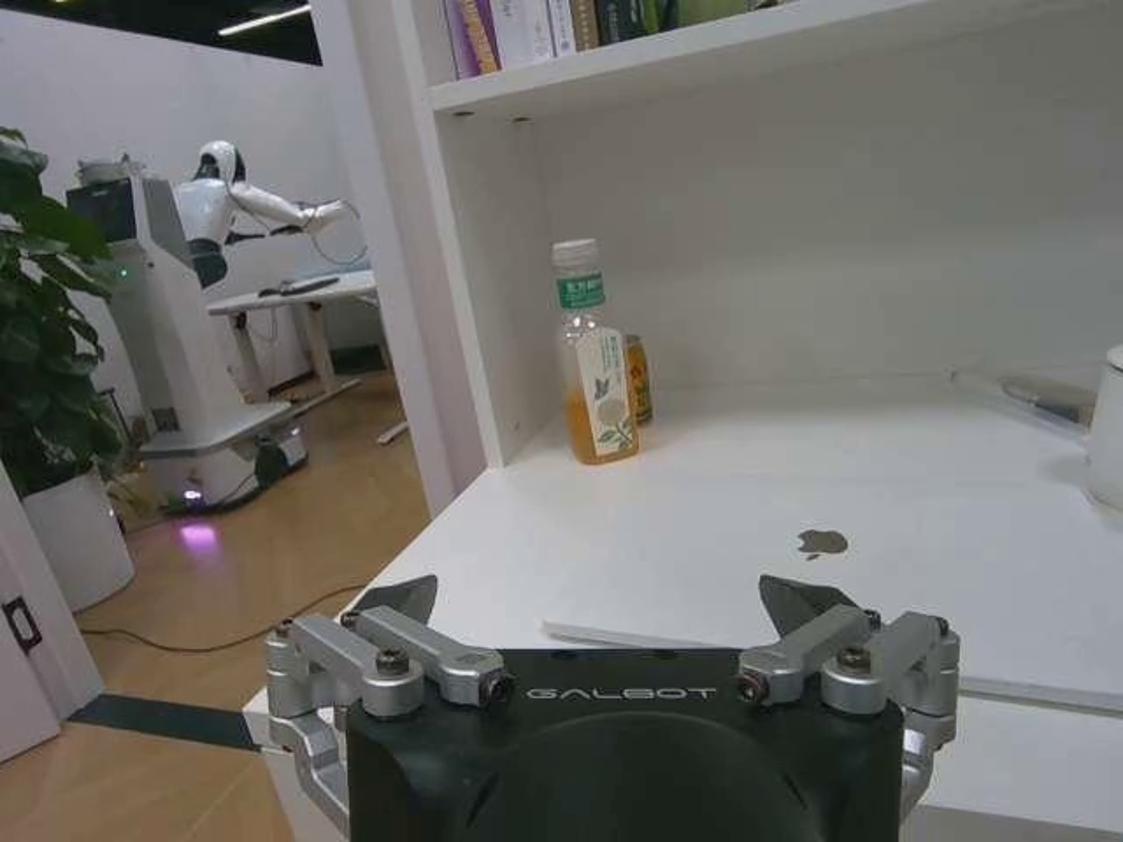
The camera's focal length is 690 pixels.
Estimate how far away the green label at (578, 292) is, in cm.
62.6
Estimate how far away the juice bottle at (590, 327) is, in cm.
62.4
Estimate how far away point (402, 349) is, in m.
0.953
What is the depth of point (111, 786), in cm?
142.2
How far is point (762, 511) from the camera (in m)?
0.491
